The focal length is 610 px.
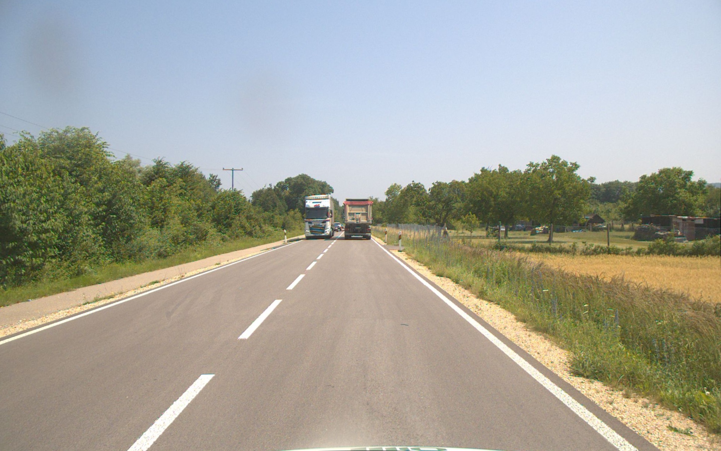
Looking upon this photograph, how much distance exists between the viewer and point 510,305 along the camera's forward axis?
39.8ft

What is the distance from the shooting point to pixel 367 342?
786 centimetres

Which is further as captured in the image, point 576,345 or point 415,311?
point 415,311

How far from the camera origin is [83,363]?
6939 mm

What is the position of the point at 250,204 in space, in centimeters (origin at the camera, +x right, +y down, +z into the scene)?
(-1362, -197, 7120)

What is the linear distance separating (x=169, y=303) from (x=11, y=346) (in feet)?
13.6

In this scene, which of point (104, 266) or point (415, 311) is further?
point (104, 266)

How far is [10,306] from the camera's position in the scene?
14330 mm

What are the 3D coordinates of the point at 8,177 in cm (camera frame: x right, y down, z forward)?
(-955, -113, 1617)

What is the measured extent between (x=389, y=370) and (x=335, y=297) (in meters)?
6.28

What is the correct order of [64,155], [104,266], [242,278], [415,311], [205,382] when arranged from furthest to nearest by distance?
[64,155] → [104,266] → [242,278] → [415,311] → [205,382]

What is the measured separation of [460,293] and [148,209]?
20.6 m

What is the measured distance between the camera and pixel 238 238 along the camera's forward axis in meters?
52.6

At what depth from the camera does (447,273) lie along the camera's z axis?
19286mm

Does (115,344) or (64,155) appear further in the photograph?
(64,155)

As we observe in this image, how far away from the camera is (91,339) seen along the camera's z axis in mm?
8337

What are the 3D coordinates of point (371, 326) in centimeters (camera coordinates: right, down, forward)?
(8, 150, 915)

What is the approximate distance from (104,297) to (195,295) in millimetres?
3513

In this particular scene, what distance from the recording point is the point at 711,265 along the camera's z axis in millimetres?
26708

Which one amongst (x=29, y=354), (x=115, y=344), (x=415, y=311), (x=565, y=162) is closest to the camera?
(x=29, y=354)

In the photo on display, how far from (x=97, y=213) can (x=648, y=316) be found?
20005 mm

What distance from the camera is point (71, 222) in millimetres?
20967

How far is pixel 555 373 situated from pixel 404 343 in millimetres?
2150
